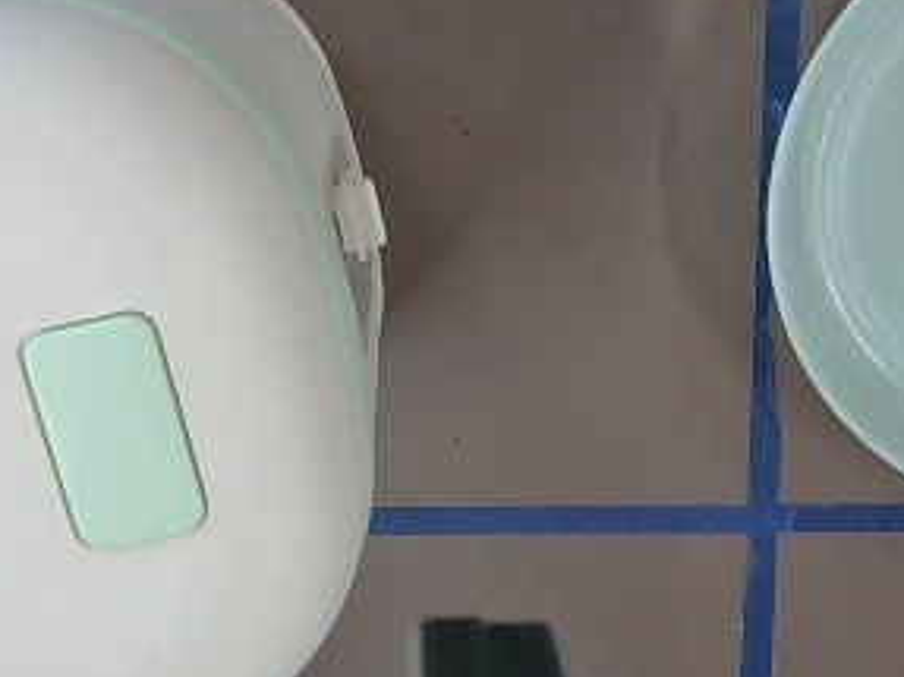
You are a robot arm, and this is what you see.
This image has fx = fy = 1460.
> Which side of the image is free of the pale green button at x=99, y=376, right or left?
right
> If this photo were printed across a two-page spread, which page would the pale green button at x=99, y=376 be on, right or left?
left
